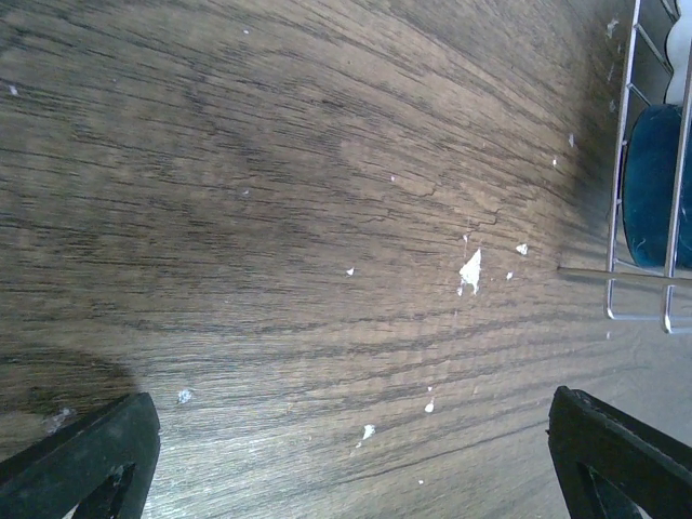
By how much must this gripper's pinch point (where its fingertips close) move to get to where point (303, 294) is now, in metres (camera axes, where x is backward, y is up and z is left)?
(-0.029, 0.025, 0.014)

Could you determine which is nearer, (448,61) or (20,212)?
(20,212)

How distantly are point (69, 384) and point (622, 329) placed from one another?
34.6 cm

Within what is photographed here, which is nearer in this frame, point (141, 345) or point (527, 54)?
point (141, 345)

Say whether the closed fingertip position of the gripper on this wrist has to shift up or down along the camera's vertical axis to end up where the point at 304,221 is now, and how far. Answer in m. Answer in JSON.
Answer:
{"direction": "up", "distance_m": 0.047}

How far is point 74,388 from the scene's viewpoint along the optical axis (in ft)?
0.291

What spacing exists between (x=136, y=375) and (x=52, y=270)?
2.9 centimetres

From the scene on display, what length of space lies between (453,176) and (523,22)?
0.289 feet

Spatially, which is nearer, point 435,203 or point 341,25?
point 341,25

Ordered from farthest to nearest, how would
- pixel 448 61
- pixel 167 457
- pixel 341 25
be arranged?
pixel 448 61 → pixel 341 25 → pixel 167 457

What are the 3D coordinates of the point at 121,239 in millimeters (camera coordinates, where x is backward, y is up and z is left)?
(-92, 5, 50)

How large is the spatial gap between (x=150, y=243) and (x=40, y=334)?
28 millimetres

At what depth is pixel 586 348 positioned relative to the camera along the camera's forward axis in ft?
0.887

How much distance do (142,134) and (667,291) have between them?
0.216 m

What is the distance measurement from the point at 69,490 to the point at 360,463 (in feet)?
0.323

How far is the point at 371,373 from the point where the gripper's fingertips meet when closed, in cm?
5.1

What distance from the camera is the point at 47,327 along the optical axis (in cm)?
8.5

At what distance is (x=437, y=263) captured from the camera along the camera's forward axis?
16.4 centimetres

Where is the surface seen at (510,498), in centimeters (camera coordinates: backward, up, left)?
(-22.1, -12.4, -8.4)

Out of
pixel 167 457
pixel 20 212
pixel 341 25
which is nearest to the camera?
pixel 20 212

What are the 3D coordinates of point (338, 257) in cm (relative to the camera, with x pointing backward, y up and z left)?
(-13.2, 0.2, 0.4)

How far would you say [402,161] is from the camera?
5.79 inches

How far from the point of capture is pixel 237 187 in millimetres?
109

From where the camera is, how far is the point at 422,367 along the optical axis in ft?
0.535

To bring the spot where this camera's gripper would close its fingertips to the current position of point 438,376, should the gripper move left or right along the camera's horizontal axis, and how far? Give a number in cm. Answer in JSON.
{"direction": "right", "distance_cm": 3.5}

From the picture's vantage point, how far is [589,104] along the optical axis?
0.798 feet

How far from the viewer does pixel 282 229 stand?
0.388ft
